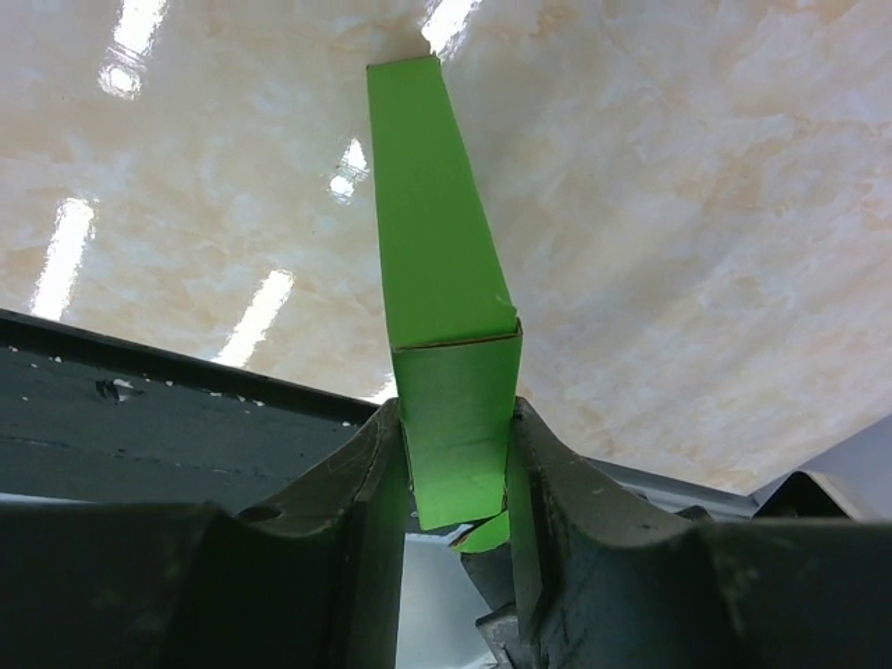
### From end to end, how long is the bright green paper box at <453, 326>, in m? Just the number.
0.146

